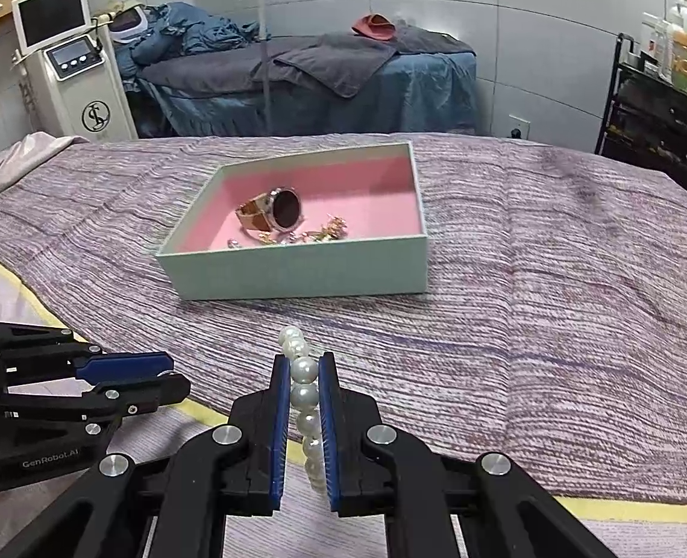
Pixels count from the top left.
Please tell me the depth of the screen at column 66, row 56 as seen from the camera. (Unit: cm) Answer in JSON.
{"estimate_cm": 96.2}
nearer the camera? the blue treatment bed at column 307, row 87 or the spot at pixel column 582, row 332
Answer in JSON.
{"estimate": "spot at pixel column 582, row 332"}
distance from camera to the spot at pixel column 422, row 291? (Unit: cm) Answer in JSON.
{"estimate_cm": 25.2}
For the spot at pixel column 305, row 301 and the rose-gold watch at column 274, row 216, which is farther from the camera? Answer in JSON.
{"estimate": "rose-gold watch at column 274, row 216"}
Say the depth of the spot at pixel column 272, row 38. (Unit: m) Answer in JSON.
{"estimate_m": 1.678}
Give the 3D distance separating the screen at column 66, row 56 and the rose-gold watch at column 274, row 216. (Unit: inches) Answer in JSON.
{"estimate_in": 58.0}
